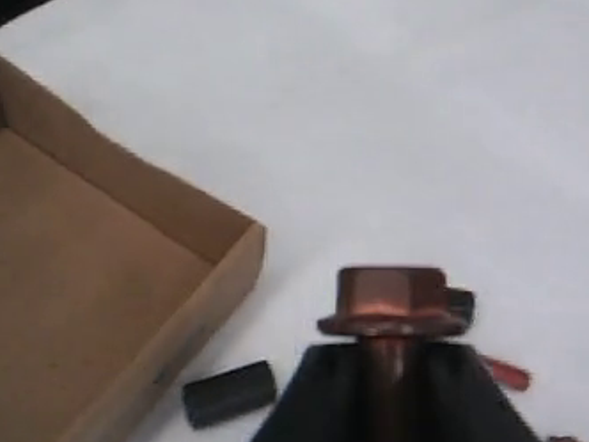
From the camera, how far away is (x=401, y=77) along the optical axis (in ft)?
1.44

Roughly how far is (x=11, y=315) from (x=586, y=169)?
0.27 meters

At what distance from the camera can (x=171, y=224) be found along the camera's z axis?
14.63 inches

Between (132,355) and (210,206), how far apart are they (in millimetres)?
66

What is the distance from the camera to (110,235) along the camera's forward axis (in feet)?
1.24

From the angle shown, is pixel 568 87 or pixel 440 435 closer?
pixel 440 435

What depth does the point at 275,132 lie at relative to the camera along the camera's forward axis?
414 mm

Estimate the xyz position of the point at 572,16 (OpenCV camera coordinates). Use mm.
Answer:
(155, -115, 475)

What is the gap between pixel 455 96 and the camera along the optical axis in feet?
1.44

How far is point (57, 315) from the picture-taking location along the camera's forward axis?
14.08 inches

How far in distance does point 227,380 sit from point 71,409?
0.189 ft

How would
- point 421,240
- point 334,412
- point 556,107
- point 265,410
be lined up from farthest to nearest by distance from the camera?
point 556,107, point 421,240, point 265,410, point 334,412

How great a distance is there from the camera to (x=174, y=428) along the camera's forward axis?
342 millimetres

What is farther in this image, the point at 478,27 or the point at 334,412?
the point at 478,27

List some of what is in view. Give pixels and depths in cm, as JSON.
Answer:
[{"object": "copper hex-head bolt", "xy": [384, 299], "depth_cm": 10.8}]

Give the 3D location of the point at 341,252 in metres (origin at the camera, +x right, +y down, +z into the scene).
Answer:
(0.021, 0.014, 0.386)

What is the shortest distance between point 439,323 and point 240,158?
0.30m

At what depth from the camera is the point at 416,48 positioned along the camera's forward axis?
451 millimetres
